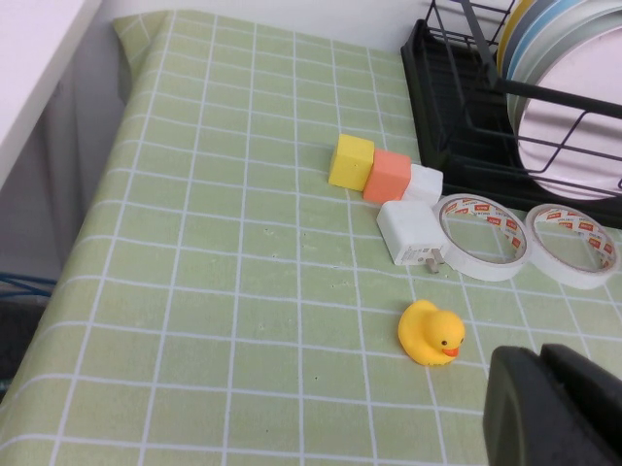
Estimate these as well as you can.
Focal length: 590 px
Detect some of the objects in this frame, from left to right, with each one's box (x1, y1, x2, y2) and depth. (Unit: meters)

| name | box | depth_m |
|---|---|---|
| yellow block | [328, 134, 374, 191] | 0.534 |
| orange block | [363, 149, 411, 204] | 0.528 |
| white block | [377, 200, 449, 265] | 0.492 |
| yellow rubber duck | [397, 300, 465, 365] | 0.419 |
| black dish rack | [401, 0, 622, 228] | 0.683 |
| white block | [402, 164, 443, 207] | 0.540 |
| tape roll | [432, 194, 532, 282] | 0.506 |
| plate | [497, 0, 535, 74] | 0.657 |
| plate | [500, 0, 555, 77] | 0.618 |
| plate | [507, 0, 622, 131] | 0.581 |
| plate | [513, 7, 622, 119] | 0.542 |
| plate | [519, 28, 622, 200] | 0.553 |
| tape roll | [526, 204, 620, 289] | 0.579 |

